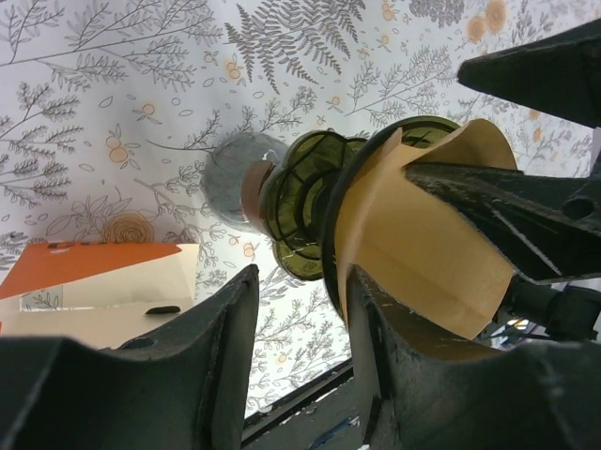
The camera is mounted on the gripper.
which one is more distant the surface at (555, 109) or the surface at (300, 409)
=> The surface at (300, 409).
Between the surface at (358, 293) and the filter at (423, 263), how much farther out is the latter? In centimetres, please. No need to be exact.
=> 6cm.
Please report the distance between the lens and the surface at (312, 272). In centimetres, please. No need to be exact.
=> 22cm.
